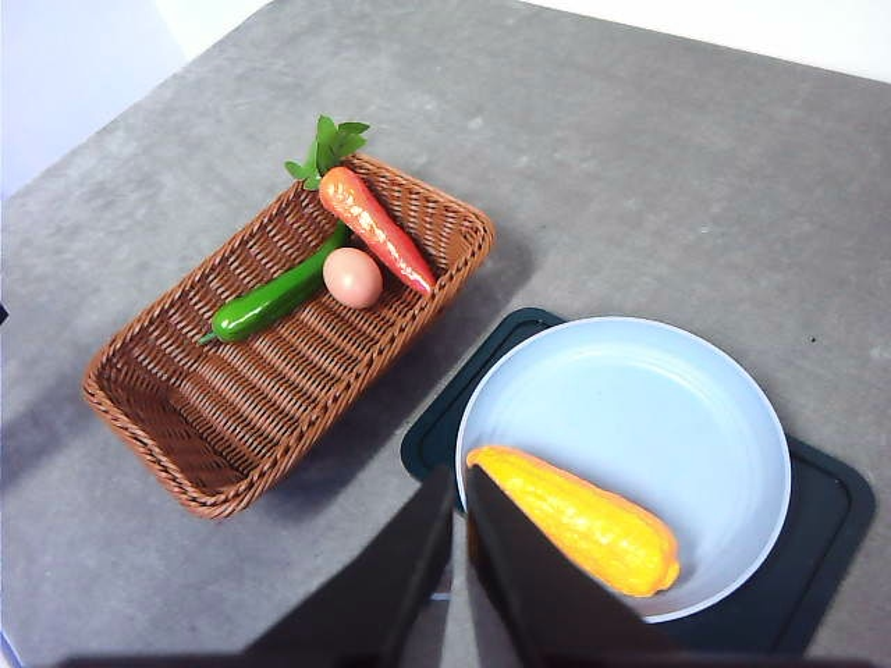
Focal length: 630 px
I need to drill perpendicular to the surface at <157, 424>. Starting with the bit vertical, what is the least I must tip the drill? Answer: about 70°
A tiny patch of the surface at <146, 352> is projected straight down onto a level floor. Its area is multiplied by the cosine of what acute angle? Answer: about 75°
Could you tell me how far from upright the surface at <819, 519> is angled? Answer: about 88°
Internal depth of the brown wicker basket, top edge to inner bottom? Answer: about 5.4 centimetres
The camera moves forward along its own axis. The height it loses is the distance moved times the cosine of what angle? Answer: about 36°
